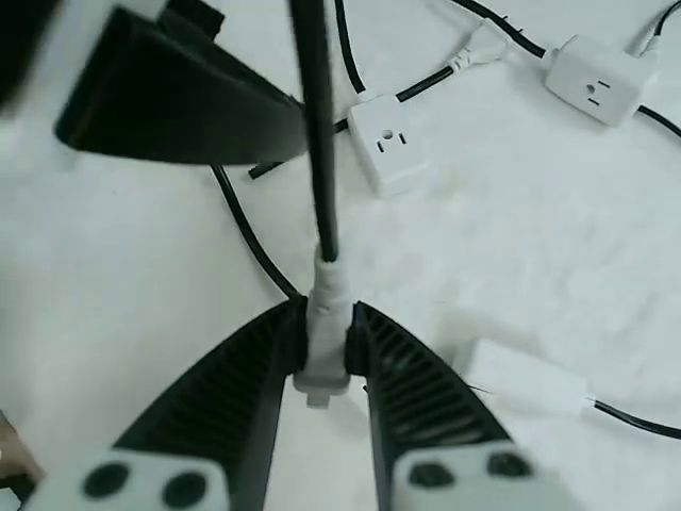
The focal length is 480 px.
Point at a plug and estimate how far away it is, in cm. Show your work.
Location: (391, 148)
Edge pixels: (371, 99), (407, 190)
Apparent span = sqrt((407 - 371)**2 + (190 - 99)**2) = 98 px
True span ~ 5.4 cm
Depth = focal length * true span / apparent span = 480 * 5.4 / 98 = 26.4 cm
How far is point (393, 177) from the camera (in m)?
0.24
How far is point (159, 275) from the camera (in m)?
0.24
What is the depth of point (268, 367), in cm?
10.5
